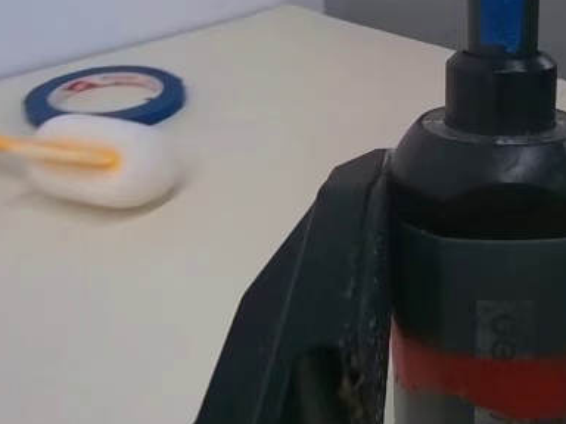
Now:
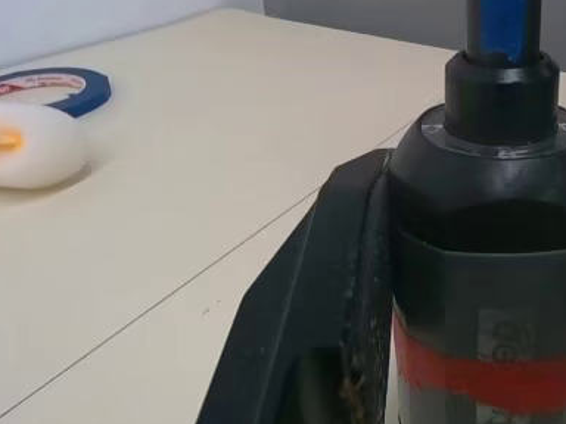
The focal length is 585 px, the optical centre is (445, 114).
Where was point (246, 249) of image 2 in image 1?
hidden
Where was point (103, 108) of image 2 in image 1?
[179, 115]
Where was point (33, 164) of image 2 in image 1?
[126, 185]
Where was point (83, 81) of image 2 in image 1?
[159, 84]
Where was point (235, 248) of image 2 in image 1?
hidden
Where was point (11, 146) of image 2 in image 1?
[105, 166]
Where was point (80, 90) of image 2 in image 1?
[156, 94]
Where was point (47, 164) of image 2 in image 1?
[140, 185]
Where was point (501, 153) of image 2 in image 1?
moved
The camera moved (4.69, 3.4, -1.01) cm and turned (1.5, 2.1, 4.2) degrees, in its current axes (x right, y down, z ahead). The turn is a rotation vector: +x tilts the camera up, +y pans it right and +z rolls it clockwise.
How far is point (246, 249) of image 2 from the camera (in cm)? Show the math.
Match in image 1: hidden, so can't triangulate
Depth by eye ~ 29.6 cm
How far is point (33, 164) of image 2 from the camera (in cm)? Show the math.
Match in image 1: (126, 185)
Lens distortion: too large to triangulate
Depth by eye ~ 32.9 cm
